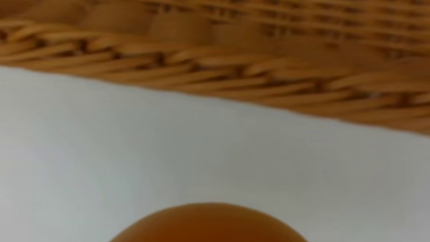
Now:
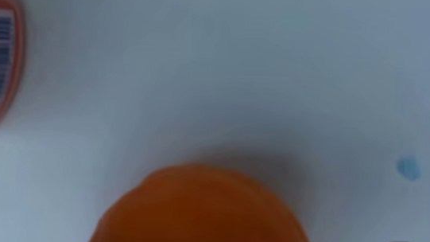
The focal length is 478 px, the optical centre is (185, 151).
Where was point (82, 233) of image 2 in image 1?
out of view
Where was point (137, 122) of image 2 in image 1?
out of view
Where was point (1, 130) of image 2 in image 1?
out of view
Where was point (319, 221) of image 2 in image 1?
out of view
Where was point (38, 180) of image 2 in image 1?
out of view
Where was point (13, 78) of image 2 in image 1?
out of view
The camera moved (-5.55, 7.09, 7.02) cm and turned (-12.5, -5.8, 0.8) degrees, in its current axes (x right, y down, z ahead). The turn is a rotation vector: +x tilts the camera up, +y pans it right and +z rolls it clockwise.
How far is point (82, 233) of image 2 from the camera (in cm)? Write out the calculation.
Same point in image 1: out of view, so can't triangulate
Depth ≈ 17.8 cm
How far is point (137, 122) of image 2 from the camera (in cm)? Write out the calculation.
Same point in image 1: out of view, so can't triangulate
Depth ≈ 16.7 cm
